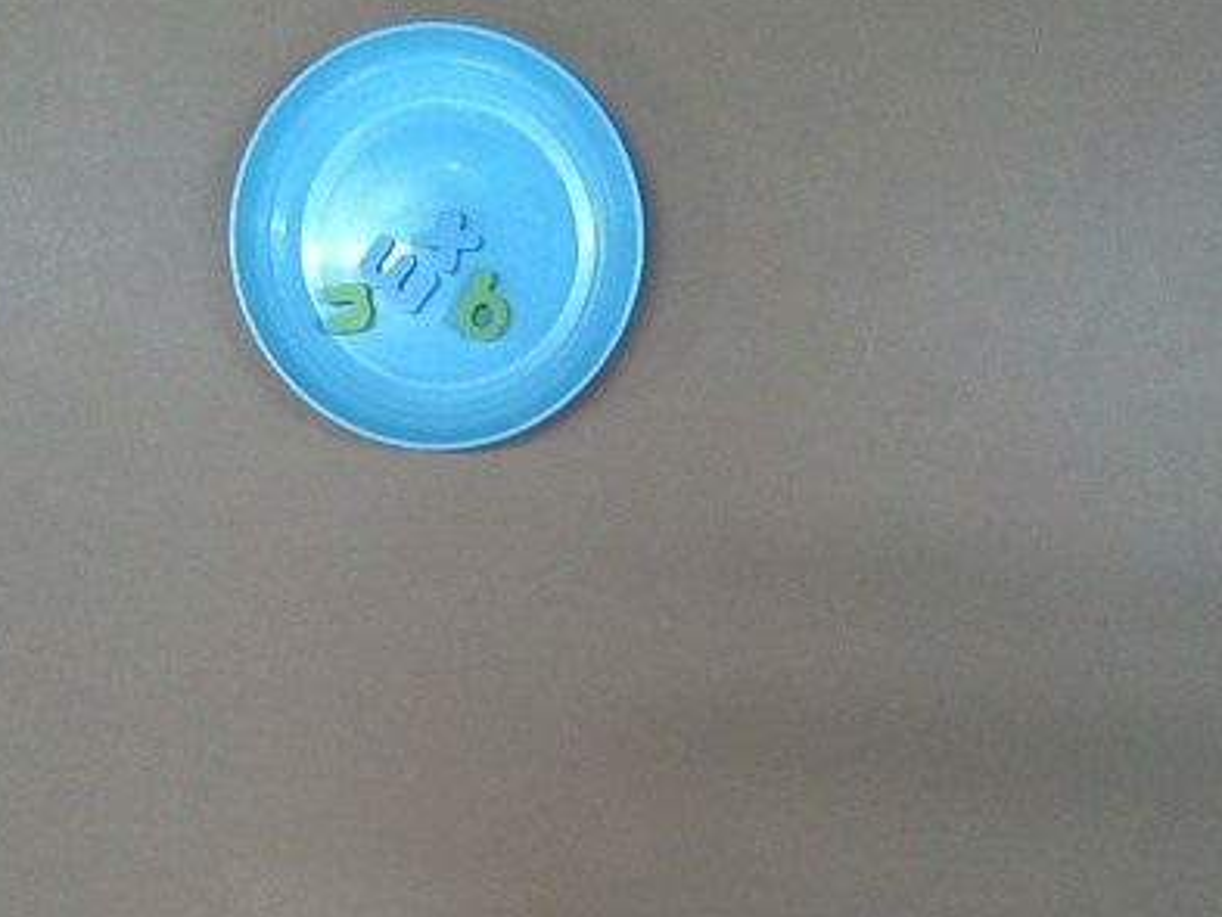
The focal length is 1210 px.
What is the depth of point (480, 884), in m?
0.66
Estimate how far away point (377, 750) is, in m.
0.65
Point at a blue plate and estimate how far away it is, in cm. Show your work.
Position in the image: (433, 203)
Edge pixels: (436, 26), (436, 449)
Size in pixels = 449 − 26 = 423 px
Real size ≈ 20.0 cm
Depth = focal length × real size / size in pixels = 1210 × 20.0 / 423 = 57.2 cm
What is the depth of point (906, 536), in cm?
62.7
